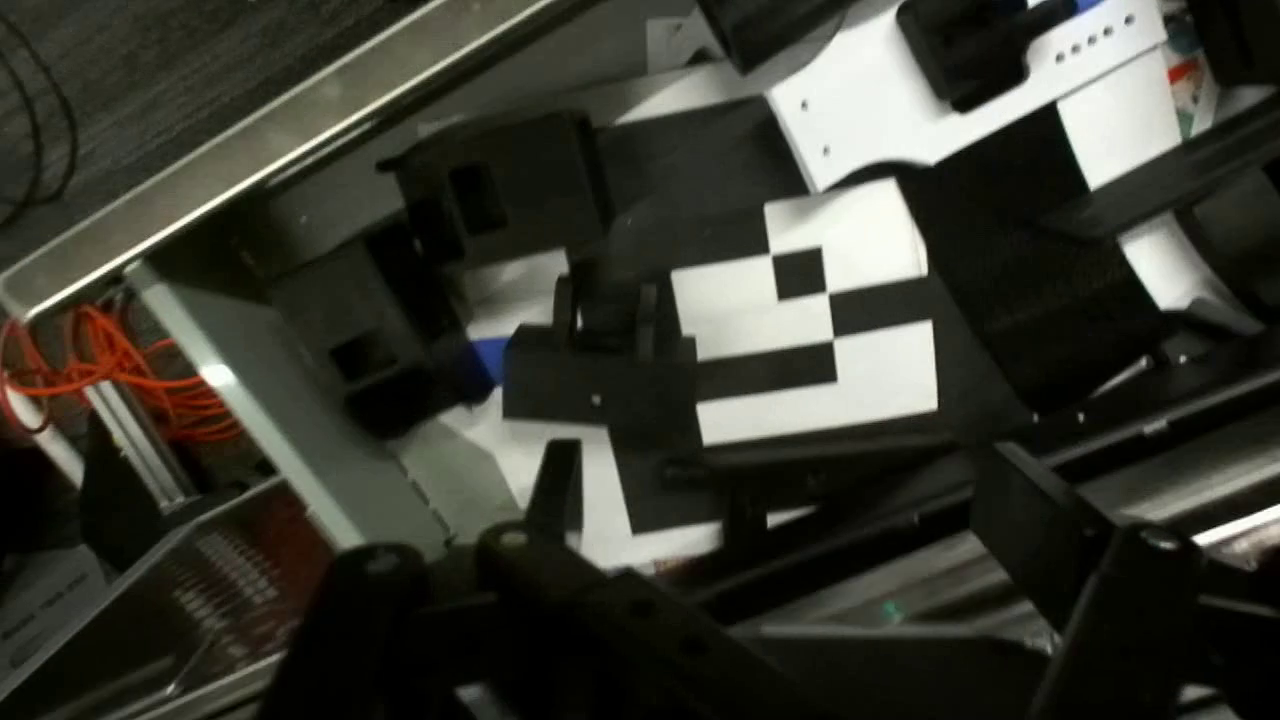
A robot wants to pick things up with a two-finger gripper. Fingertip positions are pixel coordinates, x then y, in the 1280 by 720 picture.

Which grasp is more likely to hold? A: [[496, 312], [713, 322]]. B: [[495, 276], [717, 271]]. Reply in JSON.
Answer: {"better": "A", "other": "slips"}

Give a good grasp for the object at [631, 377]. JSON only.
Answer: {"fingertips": [[499, 333], [709, 353]]}

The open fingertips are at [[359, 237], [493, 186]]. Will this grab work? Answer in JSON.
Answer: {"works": false, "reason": "too_narrow"}

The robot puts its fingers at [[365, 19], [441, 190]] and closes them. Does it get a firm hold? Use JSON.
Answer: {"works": false, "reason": "finger_hits_object"}

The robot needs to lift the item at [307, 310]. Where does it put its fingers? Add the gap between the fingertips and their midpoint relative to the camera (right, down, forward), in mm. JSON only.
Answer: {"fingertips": [[397, 121], [478, 286]], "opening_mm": 68, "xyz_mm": [-79, -61, 284]}

